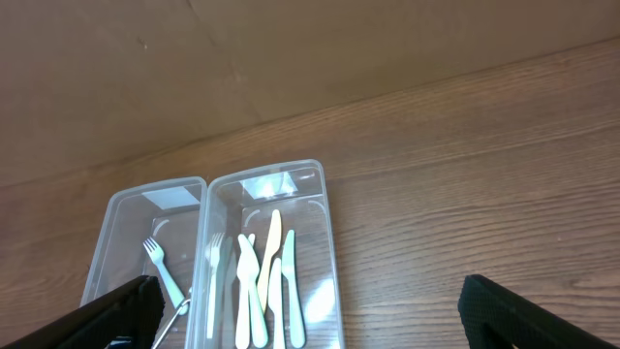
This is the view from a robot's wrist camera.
Is the gap between the fingertips and the white utensil at pixel (x=295, y=320) smaller than 30 cm?
Answer: No.
